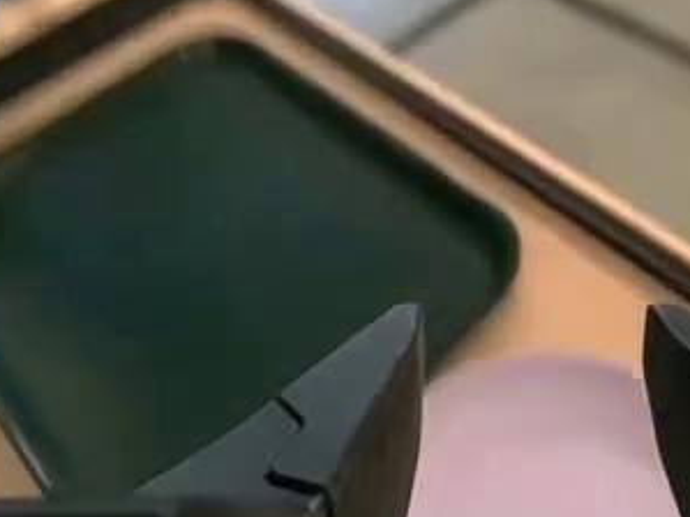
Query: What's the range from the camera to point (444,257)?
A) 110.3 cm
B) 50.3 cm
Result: B
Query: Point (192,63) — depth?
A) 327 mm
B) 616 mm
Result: B
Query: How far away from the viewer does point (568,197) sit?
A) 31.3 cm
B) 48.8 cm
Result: B
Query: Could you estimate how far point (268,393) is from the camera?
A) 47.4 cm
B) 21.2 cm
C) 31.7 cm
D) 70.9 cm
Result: A
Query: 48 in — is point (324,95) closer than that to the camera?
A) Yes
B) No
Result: A
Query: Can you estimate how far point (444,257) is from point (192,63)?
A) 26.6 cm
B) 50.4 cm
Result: A
